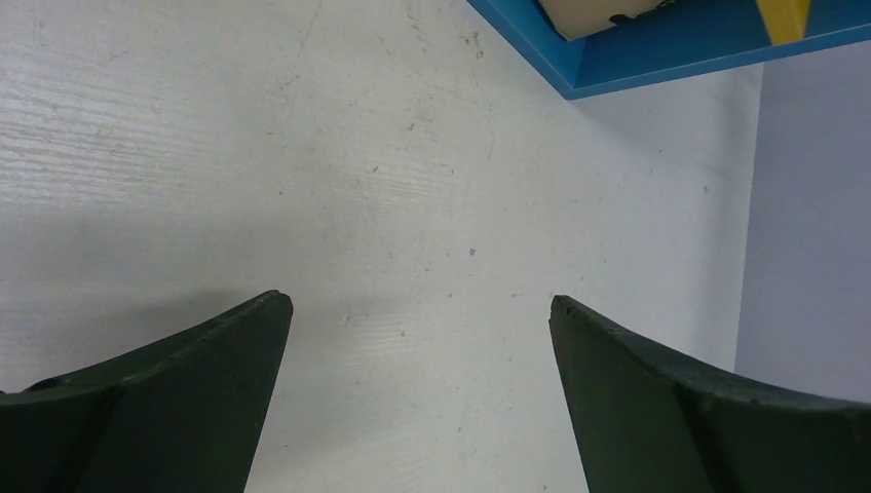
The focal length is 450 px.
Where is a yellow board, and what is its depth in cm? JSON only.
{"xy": [782, 23], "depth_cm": 21.6}
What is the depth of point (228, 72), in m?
0.18
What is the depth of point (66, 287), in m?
0.15
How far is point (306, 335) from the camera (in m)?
0.21
